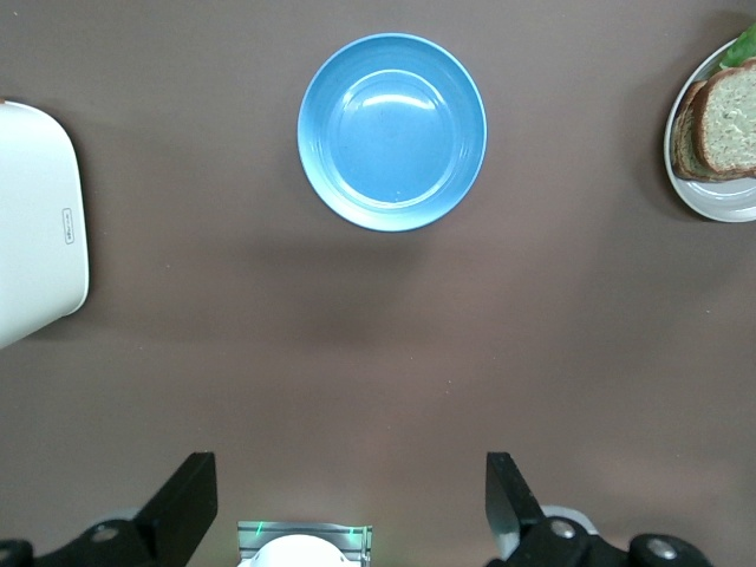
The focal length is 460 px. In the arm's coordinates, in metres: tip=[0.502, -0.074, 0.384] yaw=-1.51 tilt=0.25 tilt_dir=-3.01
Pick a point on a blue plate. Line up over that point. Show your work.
Blue plate: at (392, 129)
Spot straight below the gripper: (366, 228)
Error right in the picture ≈ 0.032 m
Error up in the picture ≈ 0.110 m
Picture right, in the arm's axes = (cos(yaw), sin(yaw)) = (cos(-1.51), sin(-1.51)) = (0.061, -0.998)
Picture up, in the arm's axes = (-sin(yaw), cos(yaw)) = (0.998, 0.061)
Move = error right × picture right + error up × picture up = 0.032 × (0.061, -0.998) + 0.110 × (0.998, 0.061) = (0.112, -0.025) m
Target = tip + move = (0.502, -0.074) + (0.112, -0.025) = (0.614, -0.099) m
Distance to move = √(0.112² + (-0.025)²) = 0.115 m
Already lined up (within 0.02 m)? 0.115 ≥ 0.02, so no
